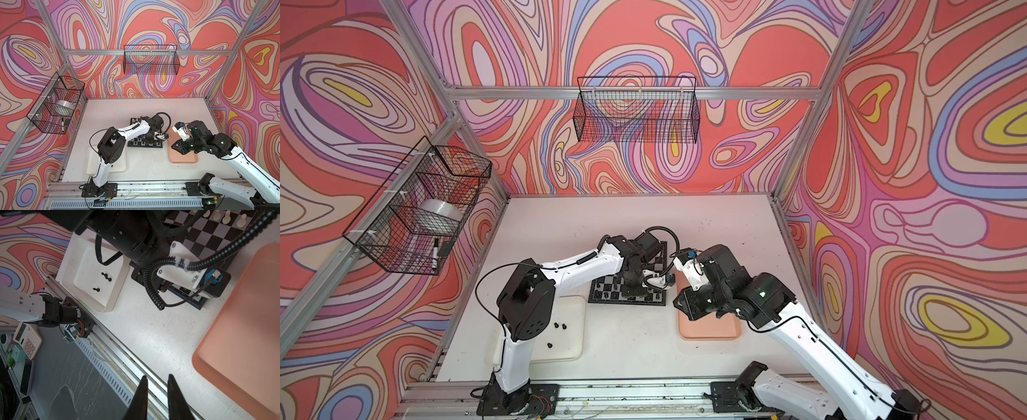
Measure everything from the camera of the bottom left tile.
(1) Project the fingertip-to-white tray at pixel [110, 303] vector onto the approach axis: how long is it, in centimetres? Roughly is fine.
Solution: 29 centimetres.
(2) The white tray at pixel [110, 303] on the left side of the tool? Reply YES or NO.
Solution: YES.
